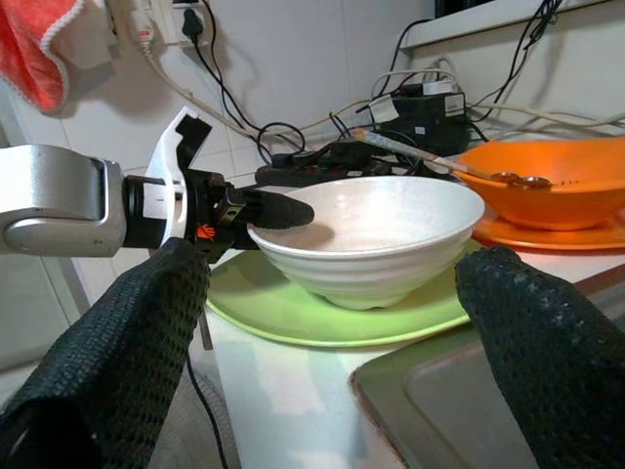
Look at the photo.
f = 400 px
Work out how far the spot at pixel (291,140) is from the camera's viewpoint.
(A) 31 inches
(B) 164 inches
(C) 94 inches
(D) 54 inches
A

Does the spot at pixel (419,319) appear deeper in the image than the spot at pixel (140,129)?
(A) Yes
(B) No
B

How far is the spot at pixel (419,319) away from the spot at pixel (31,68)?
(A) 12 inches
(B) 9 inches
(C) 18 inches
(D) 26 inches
D

